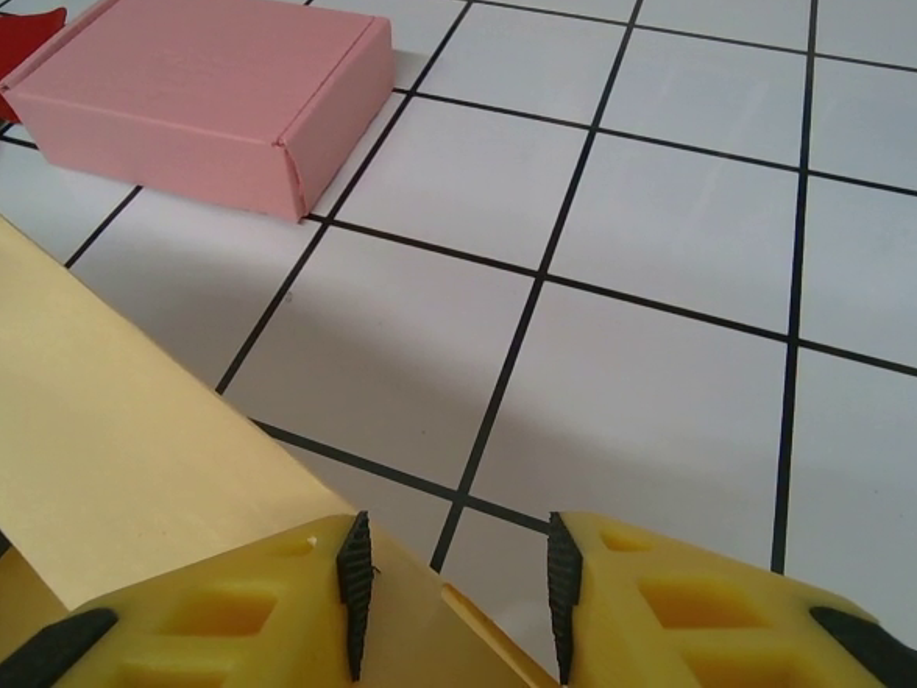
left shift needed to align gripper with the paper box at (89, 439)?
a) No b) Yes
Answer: b)
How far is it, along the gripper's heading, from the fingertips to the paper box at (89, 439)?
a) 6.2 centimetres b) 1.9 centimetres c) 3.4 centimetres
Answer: b)
